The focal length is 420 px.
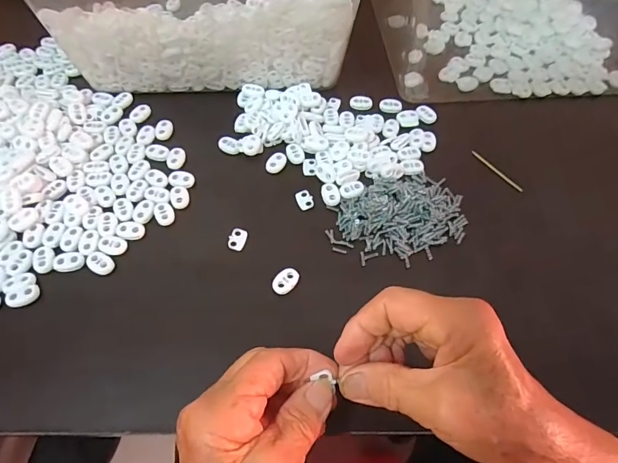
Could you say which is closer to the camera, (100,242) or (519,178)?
(100,242)

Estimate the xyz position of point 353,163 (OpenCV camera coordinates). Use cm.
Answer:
(4.0, -6.2, 37.6)

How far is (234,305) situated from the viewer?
1.072 ft

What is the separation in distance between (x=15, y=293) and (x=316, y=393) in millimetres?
241

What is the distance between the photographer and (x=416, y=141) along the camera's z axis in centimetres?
39.5

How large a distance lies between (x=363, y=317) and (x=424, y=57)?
0.35 metres

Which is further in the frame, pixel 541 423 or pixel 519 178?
pixel 519 178

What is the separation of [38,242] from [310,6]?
295mm

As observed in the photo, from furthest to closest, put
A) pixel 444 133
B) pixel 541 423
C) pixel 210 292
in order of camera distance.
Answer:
pixel 444 133, pixel 210 292, pixel 541 423

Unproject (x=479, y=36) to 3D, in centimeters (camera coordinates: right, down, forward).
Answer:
(19.8, -22.7, 48.3)

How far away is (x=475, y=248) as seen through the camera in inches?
13.66

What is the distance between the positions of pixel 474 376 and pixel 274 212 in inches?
8.49

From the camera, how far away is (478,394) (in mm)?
185

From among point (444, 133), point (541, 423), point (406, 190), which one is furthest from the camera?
point (444, 133)

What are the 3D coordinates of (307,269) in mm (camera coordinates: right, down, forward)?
(-1, 31, 334)

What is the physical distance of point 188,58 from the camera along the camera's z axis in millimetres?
391

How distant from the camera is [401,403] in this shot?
0.20m

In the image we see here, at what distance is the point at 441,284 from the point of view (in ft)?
1.10

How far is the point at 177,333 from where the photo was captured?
317 millimetres

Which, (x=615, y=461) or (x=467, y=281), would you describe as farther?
(x=467, y=281)

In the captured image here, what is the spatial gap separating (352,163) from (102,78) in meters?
0.26

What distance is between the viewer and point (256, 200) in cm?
36.3

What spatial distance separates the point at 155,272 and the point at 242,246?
71 mm
